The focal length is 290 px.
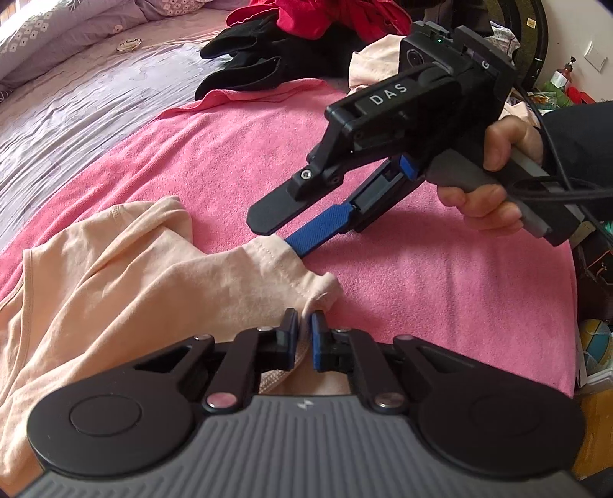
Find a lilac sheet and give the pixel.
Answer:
[77,100]

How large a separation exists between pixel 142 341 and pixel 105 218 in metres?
0.111

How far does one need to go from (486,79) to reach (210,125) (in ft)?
0.920

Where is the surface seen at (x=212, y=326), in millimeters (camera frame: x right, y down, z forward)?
(-57, 46, 160)

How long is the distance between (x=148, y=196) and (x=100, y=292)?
0.104m

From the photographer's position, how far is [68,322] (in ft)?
0.444

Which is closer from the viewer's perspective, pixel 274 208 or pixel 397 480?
pixel 397 480

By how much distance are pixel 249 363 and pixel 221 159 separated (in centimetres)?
23.4

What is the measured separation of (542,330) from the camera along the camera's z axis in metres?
0.189

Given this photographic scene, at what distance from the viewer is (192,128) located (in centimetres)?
28.2

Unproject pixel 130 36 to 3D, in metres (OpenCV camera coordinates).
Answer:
(-0.470, -0.562, 0.482)

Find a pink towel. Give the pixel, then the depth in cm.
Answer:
[421,290], 20.6 cm

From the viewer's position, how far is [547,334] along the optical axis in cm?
18.7

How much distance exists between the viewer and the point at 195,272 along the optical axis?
0.540 feet

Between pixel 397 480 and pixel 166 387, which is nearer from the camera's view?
pixel 397 480

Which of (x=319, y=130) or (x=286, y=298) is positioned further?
(x=319, y=130)

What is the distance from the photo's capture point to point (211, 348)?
0.088m

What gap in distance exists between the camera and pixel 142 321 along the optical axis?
0.143 m

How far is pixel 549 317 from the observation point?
19.8 cm
